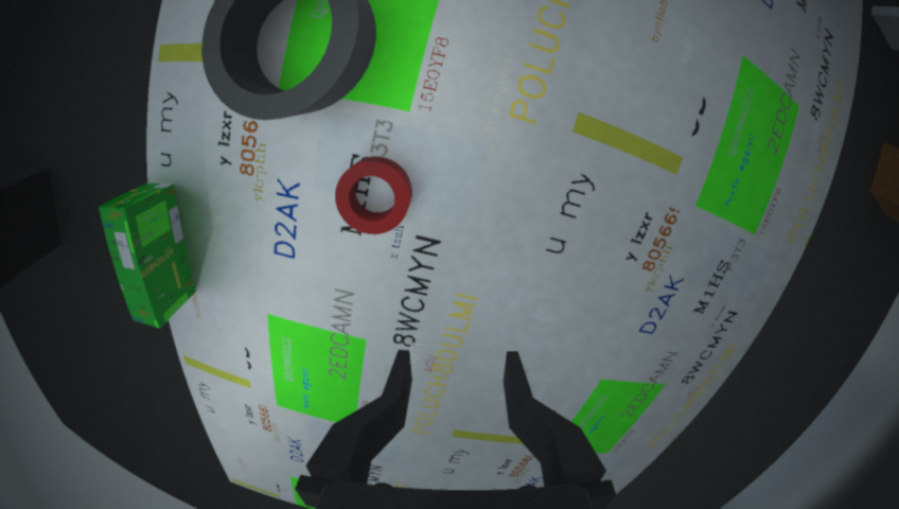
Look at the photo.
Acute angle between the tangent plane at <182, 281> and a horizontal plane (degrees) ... 90
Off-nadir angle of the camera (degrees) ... 26
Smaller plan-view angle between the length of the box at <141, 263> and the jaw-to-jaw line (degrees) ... 84
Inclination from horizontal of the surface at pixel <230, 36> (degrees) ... 90
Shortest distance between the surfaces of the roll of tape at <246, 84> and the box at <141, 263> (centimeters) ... 11.8
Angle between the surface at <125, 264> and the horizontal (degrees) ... 0
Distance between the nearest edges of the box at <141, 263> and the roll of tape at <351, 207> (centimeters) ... 16.6
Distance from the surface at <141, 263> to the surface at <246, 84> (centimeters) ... 17.0
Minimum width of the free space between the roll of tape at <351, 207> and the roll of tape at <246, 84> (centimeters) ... 4.5
